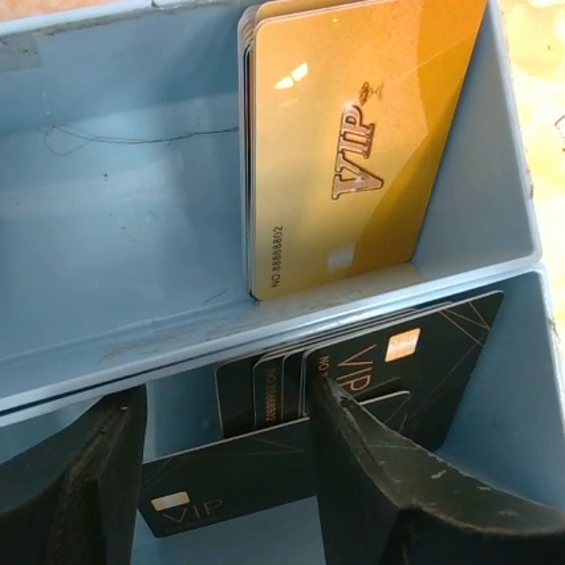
Query: If the image were rotated by 180 degrees, would the black card at (246, 474) lie to the left or right of the gold card at (358, 65)?
Result: right
Query: Which side of the black card at (246, 474), right or left in the camera view, faces away from the gold card at (358, 65)?
Result: left
